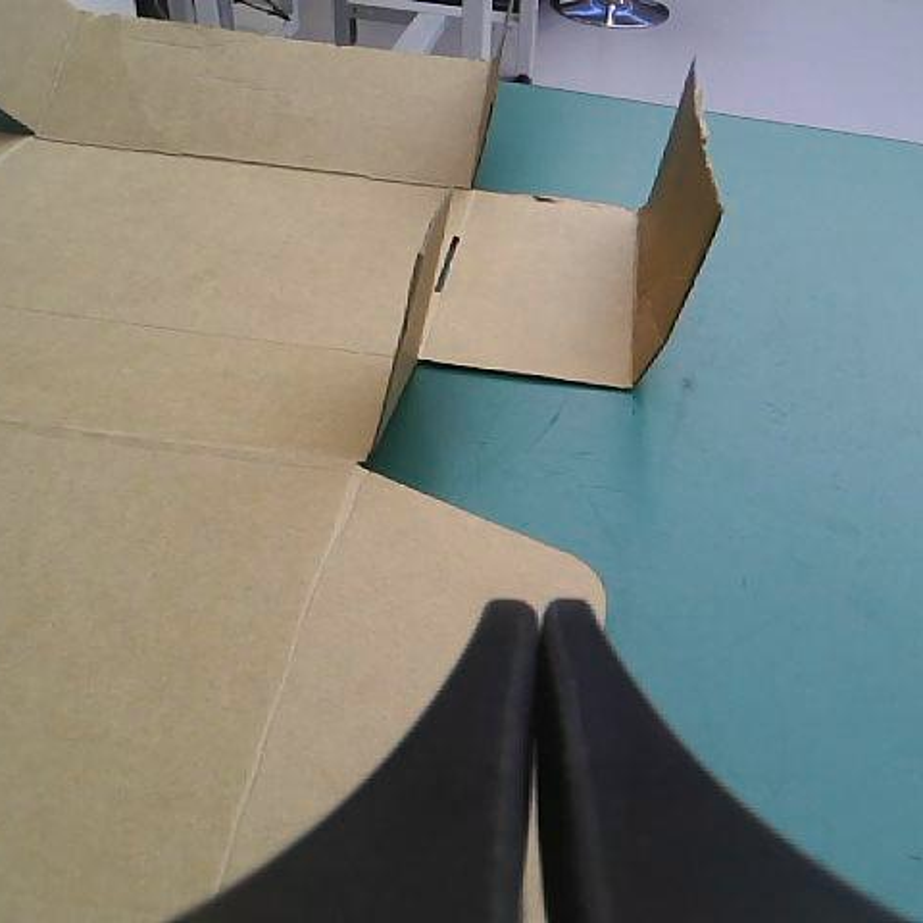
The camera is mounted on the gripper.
the brown cardboard box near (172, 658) lateral side relative to the gripper = left
fingers to the brown cardboard box forward along the gripper's pointing direction (mm) = 158
